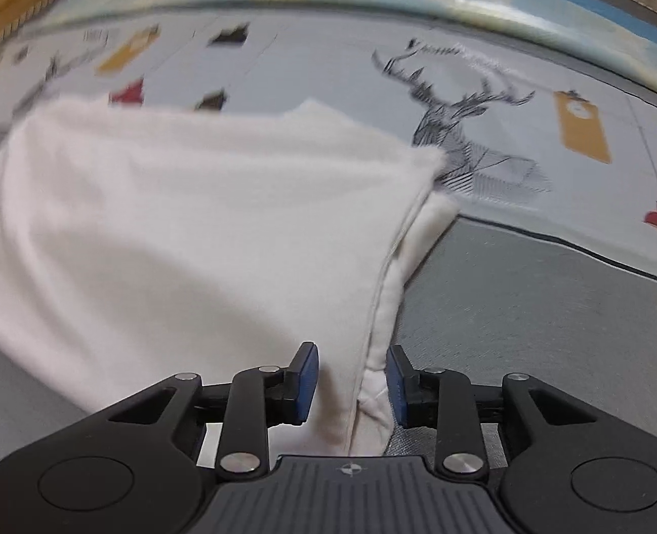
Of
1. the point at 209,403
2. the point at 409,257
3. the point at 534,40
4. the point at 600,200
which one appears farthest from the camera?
the point at 534,40

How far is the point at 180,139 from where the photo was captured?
291mm

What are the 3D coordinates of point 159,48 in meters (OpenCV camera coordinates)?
(-0.238, -0.297, 0.422)

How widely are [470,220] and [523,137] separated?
12.2cm

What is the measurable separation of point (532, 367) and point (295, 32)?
44.9 cm

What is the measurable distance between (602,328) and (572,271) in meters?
0.05

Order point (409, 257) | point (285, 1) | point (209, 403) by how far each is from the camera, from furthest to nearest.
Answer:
point (285, 1)
point (409, 257)
point (209, 403)

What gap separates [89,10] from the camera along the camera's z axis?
0.57 metres

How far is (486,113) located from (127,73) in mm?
433

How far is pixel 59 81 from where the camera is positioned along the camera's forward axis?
41.7 cm

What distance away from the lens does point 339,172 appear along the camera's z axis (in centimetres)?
25.7

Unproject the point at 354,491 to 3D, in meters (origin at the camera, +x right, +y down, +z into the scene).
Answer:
(0.003, 0.035, 0.051)

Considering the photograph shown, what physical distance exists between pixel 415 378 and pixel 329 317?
101mm

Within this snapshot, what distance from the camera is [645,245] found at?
0.23 meters

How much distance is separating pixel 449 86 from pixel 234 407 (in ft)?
1.20

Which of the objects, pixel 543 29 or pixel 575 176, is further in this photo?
pixel 543 29

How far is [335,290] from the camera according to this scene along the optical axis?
20.7 centimetres

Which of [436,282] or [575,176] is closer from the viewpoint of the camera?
[436,282]

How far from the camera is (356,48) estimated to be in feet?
1.25

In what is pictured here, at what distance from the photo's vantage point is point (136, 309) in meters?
0.21

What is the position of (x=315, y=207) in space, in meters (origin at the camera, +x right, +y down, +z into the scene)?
(-0.009, -0.038, 0.243)

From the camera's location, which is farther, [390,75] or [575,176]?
[390,75]

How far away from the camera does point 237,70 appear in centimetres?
37.1
